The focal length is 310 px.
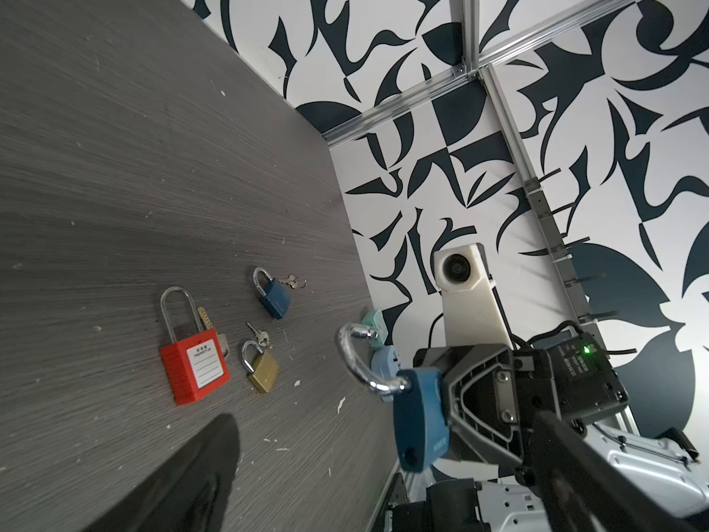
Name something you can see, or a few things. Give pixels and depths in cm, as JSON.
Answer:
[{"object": "red padlock", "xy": [196, 367], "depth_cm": 26.1}, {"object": "blue padlock", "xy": [421, 422], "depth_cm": 12.8}, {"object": "brass padlock", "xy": [263, 369], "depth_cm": 34.3}, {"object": "single key", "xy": [205, 319], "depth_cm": 30.6}, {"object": "small navy padlock", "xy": [274, 296], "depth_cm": 39.3}]

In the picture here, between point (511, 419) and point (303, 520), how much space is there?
27.1 centimetres

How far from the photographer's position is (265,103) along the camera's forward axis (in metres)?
0.57

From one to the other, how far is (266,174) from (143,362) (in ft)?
1.04

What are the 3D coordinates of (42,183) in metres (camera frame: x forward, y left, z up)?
(0.225, 0.207, 0.052)

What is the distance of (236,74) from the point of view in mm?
506

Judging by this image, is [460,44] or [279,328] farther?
[460,44]

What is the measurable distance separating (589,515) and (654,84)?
93.2 cm

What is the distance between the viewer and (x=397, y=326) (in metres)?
0.81

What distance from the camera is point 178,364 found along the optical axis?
10.04 inches

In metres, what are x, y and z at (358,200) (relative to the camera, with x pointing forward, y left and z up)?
(0.863, -0.016, 0.172)

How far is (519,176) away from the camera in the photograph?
71.7 cm

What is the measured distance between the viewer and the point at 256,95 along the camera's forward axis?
55.1 centimetres

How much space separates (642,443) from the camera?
1.093ft

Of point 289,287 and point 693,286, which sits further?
point 693,286

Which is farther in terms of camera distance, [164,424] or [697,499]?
[697,499]

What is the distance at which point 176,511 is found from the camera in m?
0.07

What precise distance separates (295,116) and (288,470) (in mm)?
618
